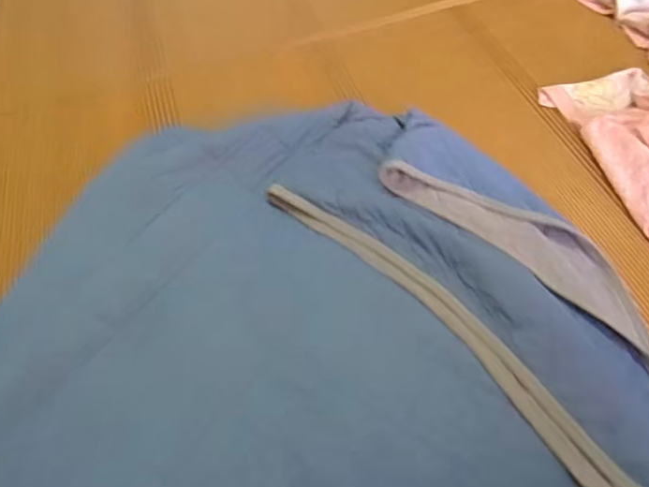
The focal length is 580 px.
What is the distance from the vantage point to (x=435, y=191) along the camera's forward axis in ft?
2.84

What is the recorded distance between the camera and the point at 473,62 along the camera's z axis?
1067 mm

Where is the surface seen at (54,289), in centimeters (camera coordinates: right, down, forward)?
(-34.9, 5.4, 83.5)

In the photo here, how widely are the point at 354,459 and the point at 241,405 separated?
0.15m

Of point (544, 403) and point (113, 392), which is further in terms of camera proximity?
point (113, 392)

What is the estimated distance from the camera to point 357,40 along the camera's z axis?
3.630 feet

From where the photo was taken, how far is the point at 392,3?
1212 mm

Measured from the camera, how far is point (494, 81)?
1039 mm

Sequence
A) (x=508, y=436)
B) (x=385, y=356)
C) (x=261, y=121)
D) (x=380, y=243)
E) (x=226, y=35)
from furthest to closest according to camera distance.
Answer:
(x=226, y=35)
(x=261, y=121)
(x=380, y=243)
(x=385, y=356)
(x=508, y=436)

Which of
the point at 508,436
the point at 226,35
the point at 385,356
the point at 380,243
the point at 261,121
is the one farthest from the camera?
the point at 226,35

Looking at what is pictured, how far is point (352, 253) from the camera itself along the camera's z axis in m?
0.84

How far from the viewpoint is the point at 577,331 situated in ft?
2.37

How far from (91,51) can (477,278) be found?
936mm

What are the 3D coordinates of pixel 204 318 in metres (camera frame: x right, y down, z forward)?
(-0.152, 0.094, 0.810)

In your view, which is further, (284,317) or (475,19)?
(475,19)

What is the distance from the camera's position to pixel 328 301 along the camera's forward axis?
31.57 inches

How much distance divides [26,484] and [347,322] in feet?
1.26

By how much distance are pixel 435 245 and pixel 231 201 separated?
1.026ft

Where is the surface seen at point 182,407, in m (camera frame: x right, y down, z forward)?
(-0.162, 0.189, 0.750)

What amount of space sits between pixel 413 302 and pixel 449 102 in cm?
45.0

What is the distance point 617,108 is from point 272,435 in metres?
0.77

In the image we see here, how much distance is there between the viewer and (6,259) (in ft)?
3.12
